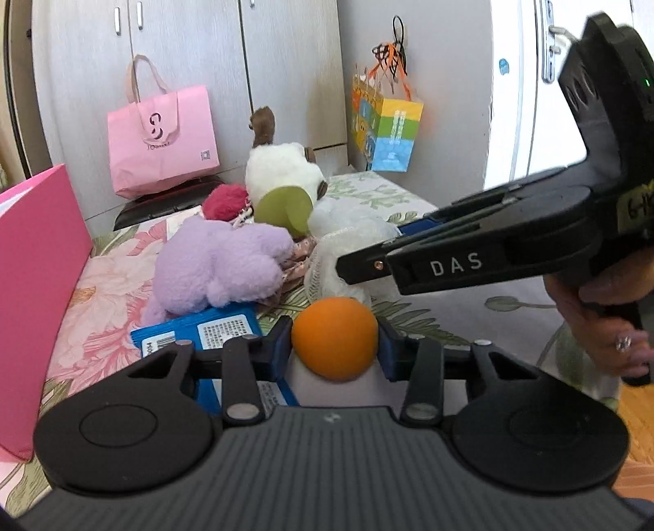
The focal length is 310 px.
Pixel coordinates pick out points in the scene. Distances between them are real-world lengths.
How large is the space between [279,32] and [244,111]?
0.296m

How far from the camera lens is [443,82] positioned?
58.3 cm

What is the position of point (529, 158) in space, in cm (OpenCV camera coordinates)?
(46.6, -21.8, 58.0)

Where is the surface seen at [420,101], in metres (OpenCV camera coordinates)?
(0.226, -0.378, 0.675)

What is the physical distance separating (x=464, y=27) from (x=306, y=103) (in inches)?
24.60

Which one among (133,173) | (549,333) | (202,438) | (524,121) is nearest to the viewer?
(202,438)

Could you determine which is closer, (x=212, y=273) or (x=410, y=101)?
(x=212, y=273)

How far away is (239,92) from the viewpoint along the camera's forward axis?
2.774ft

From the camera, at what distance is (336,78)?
0.968 m

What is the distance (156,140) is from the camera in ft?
2.280

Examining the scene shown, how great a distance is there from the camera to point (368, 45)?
2.638ft

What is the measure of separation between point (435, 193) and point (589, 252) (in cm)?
71.6

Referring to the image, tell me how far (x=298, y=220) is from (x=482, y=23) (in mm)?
570

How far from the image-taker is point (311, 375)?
0.509 ft

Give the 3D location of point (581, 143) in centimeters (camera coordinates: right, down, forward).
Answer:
(72.7, -31.4, 61.4)

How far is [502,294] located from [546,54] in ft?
2.094

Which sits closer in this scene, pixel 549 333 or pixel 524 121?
pixel 549 333

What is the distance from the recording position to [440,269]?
0.357ft

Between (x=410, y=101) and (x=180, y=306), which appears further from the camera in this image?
(x=410, y=101)

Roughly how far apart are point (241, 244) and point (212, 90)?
0.859 m

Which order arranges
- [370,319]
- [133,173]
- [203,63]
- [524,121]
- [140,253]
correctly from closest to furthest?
[370,319] < [140,253] < [524,121] < [133,173] < [203,63]

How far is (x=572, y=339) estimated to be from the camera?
0.150m

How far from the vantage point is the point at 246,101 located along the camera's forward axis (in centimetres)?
87.0
